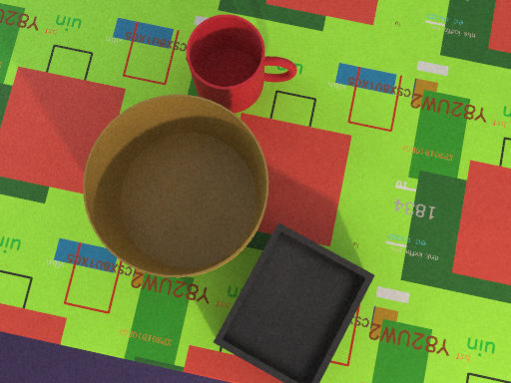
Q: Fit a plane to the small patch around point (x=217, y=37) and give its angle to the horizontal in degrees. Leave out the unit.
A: 90
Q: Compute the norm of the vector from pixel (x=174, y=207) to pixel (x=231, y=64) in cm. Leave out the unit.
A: 18.6
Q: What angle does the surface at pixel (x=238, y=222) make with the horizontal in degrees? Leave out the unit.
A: 0
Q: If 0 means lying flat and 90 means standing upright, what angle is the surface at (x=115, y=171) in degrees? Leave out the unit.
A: 82
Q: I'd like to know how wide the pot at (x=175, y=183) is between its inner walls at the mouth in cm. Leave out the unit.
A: 17.8
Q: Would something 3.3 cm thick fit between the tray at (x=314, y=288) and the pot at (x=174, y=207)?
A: No
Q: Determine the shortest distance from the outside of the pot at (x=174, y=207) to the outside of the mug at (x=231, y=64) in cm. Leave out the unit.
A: 2.0
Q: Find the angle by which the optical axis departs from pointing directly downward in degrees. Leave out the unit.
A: 9
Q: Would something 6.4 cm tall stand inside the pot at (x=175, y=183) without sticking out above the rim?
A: Yes
